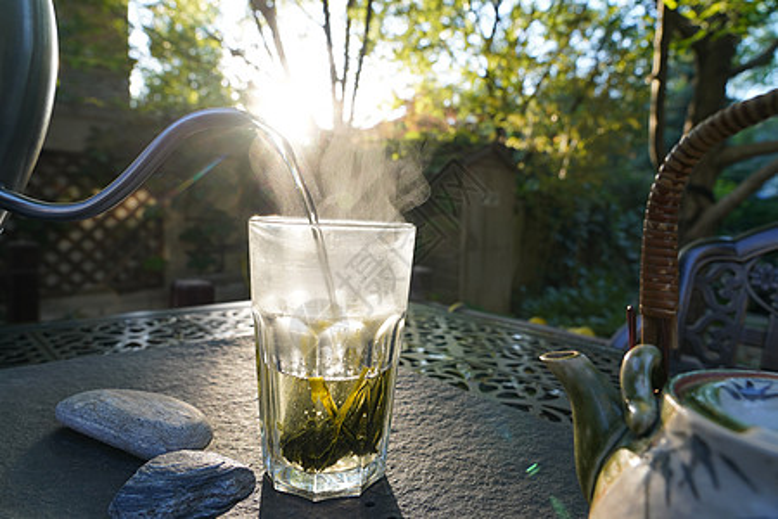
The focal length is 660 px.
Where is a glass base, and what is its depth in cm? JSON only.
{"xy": [325, 481], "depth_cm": 34.5}
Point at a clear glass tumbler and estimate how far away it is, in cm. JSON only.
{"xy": [329, 348], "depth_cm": 35.1}
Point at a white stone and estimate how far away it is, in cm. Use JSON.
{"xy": [135, 421], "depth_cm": 38.6}
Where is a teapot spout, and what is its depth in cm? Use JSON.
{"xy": [588, 414], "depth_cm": 28.0}
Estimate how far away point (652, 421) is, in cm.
25.4
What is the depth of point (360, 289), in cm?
34.8
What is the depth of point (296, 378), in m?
0.356
